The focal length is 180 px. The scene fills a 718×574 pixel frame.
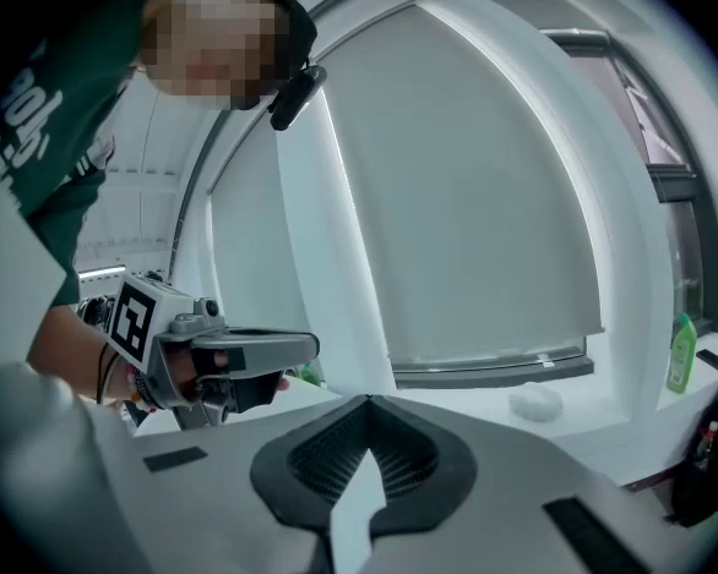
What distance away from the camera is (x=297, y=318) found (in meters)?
0.98

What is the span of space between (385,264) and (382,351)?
13.30 inches

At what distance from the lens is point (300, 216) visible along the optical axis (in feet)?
2.23

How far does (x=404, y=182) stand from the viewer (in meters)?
0.61

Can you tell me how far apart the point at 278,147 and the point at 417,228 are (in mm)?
741

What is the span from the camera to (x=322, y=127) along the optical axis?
69.4 centimetres

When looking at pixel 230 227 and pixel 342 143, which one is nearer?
pixel 342 143

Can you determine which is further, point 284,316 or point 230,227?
point 230,227

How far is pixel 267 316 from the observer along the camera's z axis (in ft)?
3.77

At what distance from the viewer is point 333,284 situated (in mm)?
629

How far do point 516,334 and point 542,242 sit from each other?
0.29 meters

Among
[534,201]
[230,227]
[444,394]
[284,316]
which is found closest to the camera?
[534,201]

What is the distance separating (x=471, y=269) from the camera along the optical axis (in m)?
0.53

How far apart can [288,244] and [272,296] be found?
34.6 cm

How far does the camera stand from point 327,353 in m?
0.67

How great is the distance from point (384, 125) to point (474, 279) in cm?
69.6

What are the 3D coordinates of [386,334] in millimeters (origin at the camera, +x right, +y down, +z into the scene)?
(108, 189, 716)

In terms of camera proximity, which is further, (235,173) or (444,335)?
(235,173)

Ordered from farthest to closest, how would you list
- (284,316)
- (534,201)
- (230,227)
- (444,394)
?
1. (230,227)
2. (284,316)
3. (444,394)
4. (534,201)

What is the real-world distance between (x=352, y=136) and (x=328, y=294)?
69.7cm

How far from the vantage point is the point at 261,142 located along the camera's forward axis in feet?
3.59

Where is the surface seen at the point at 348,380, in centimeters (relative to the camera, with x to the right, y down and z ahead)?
(-4.1, 34.1, 63.8)

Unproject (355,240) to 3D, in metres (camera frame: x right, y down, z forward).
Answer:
(-0.012, -0.177, 0.699)
